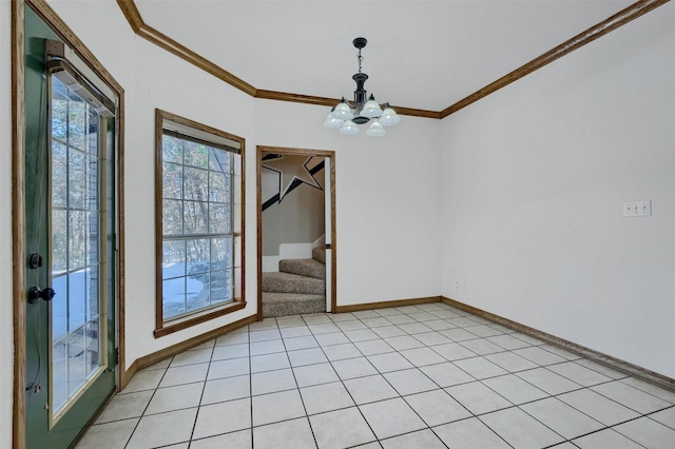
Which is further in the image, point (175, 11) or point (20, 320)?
point (175, 11)

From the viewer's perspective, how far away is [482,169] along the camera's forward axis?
3.88m

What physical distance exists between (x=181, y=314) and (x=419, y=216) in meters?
3.24

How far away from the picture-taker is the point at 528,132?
10.7ft

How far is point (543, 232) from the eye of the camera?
310cm

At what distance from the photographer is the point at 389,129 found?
439 cm

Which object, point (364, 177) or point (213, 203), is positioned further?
point (364, 177)

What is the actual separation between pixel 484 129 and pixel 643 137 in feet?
5.41

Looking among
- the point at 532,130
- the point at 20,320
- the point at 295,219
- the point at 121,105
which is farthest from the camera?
the point at 295,219

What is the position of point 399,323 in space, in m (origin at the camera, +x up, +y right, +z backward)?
(-1.18, 0.74, -3.73)

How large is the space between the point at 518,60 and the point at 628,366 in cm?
288

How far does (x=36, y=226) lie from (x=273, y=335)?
7.78 feet

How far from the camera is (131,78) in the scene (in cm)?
243

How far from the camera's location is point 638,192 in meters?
2.38

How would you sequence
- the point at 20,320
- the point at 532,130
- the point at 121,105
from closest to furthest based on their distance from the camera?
the point at 20,320 → the point at 121,105 → the point at 532,130

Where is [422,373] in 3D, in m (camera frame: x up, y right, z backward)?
(-1.19, 0.68, -2.48)

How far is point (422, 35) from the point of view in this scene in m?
2.71

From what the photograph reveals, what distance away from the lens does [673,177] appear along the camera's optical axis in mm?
2184

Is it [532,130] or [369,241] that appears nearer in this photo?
[532,130]

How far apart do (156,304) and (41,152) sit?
164cm

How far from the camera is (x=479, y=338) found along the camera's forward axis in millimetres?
3207

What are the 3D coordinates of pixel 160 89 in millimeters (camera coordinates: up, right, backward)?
(1181, -1539, -2721)

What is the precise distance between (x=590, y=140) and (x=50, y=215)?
12.5ft
